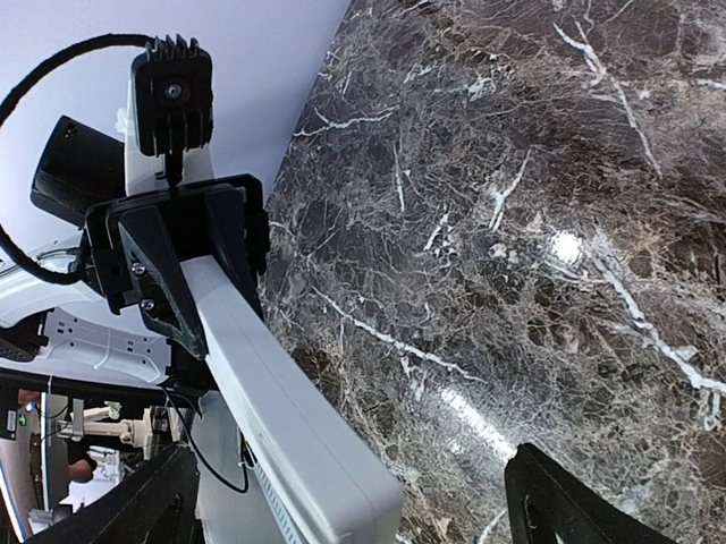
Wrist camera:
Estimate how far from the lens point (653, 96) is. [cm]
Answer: 18.5 cm.
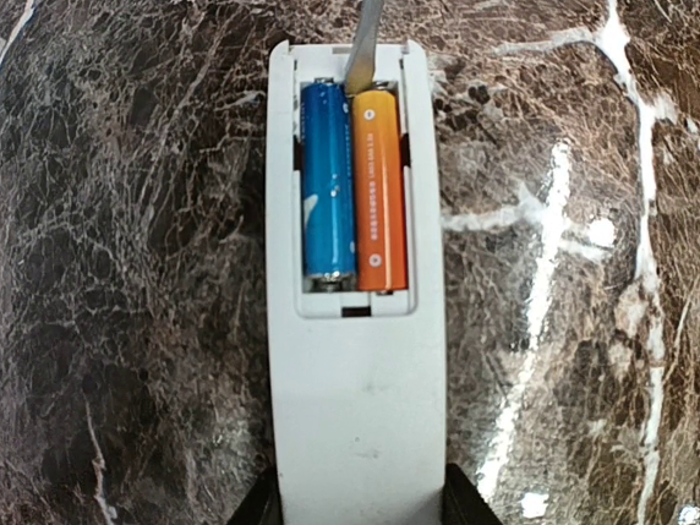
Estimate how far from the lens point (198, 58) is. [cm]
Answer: 10.8 cm.
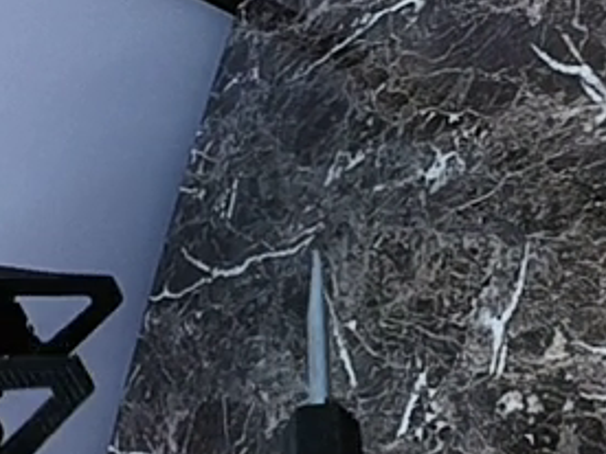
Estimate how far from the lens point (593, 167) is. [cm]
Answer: 35.6 cm.
